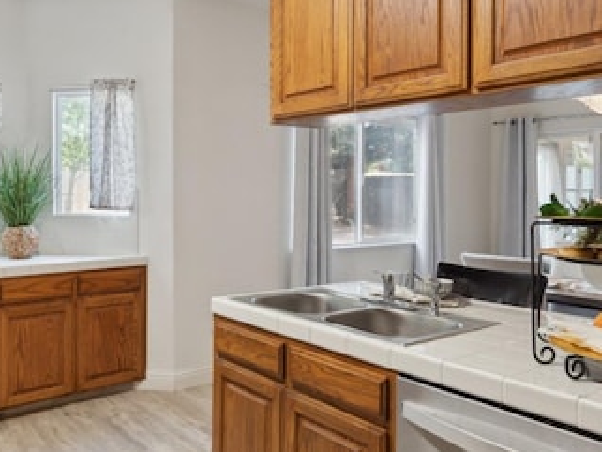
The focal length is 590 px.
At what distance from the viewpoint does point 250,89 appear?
4.35 metres

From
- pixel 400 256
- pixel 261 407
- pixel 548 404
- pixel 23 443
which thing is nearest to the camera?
pixel 548 404

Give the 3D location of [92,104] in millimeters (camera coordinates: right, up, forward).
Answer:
(-1433, 840, 3834)

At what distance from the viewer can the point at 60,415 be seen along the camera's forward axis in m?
3.45

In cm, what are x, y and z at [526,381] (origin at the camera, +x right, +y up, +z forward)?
(50, -35, 150)

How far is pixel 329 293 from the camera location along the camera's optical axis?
2.57 m

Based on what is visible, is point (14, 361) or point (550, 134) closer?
point (14, 361)

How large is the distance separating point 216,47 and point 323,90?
6.82 feet

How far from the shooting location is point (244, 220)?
14.3ft

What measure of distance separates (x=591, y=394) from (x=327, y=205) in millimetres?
3397

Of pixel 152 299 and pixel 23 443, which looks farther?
pixel 152 299

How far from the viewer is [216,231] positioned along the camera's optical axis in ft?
13.7

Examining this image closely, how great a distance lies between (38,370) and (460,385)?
8.88 feet

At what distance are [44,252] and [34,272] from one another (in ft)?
2.01

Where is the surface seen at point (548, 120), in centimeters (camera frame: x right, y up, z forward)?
(238, 106, 628)

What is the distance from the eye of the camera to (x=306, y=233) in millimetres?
4642

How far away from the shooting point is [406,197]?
5873mm

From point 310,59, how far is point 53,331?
231cm

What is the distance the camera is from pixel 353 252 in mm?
5299

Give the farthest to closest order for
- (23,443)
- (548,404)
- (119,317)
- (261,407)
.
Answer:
(119,317) → (23,443) → (261,407) → (548,404)

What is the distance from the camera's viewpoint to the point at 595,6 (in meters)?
1.60

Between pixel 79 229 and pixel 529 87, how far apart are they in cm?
310

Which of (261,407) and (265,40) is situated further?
(265,40)
